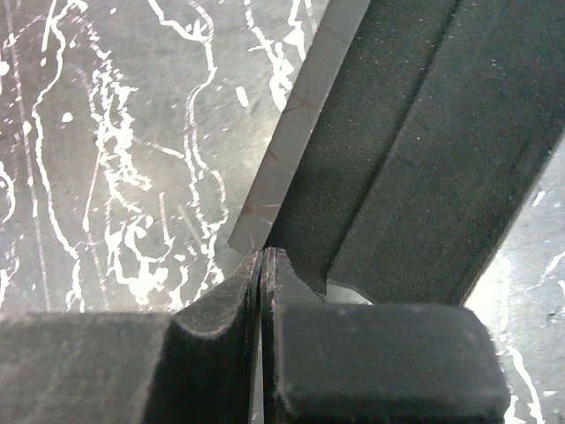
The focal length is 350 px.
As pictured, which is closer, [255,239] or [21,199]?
[255,239]

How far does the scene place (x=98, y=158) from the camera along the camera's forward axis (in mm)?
195

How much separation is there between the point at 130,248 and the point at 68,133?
74 mm

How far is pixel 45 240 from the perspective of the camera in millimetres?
204

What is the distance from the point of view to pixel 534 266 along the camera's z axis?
168mm

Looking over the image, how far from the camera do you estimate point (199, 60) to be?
7.16 inches

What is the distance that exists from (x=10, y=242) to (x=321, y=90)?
203 mm

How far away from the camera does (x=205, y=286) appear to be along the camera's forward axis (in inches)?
7.59

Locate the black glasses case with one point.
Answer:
[424,132]

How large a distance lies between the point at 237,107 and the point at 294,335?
0.524ft

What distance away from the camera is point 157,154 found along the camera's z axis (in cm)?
19.0

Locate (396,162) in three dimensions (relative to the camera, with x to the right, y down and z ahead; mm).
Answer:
(57, -27, 173)

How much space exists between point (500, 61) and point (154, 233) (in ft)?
0.644

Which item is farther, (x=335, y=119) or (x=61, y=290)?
(x=61, y=290)

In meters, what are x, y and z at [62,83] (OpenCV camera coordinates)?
(-0.125, -0.074, 0.194)

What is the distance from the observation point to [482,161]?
166mm

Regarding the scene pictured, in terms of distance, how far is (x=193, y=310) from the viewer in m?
0.080

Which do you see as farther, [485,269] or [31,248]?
[31,248]
